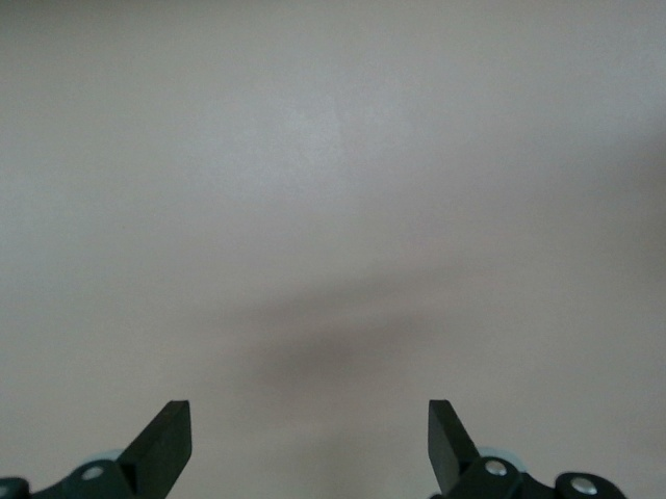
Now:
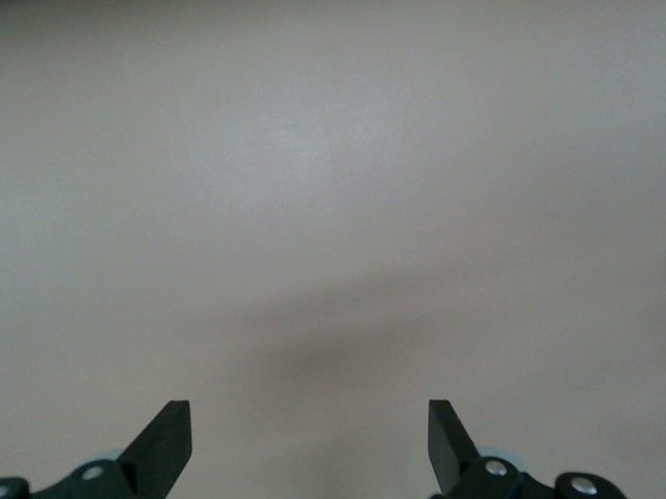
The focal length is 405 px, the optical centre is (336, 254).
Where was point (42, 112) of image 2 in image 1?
[46, 89]
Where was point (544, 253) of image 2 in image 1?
[555, 241]
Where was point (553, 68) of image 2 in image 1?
[569, 52]
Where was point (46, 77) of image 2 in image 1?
[50, 52]
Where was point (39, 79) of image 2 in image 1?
[43, 54]
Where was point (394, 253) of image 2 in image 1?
[404, 239]
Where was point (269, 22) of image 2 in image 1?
[280, 0]
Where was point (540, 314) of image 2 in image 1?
[550, 303]
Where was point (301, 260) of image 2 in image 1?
[309, 245]
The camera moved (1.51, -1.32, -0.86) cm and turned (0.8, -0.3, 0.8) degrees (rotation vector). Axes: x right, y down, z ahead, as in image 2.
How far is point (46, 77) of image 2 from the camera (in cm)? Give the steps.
In image 1: (50, 52)
Lens distortion: small
With the camera's turn undone = (50, 52) rotated by (-0.8, 0.3, -0.8) degrees = (52, 64)
Parallax in y = 64 - 77 = -13 px
Pixels from centre = 64 - 254 = -190 px
Depth = (focal length * move down - pixels from centre * move ahead) / parallax = (405 * (-1.32) - (-190) * (-0.86)) / (-13) = (-534.6 - 163.4) / (-13) = -698 / (-13) = 53.7 cm
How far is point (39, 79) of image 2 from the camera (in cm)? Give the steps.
In image 1: (43, 54)
Lens distortion: small
With the camera's turn undone = (43, 54) rotated by (-0.8, 0.3, -0.8) degrees = (45, 66)
Parallax in y = 66 - 79 = -13 px
Pixels from centre = 66 - 254 = -188 px
Depth = (focal length * move down - pixels from centre * move ahead) / parallax = (405 * (-1.32) - (-188) * (-0.86)) / (-13) = (-534.6 - 161.68) / (-13) = -696.28 / (-13) = 53.6 cm
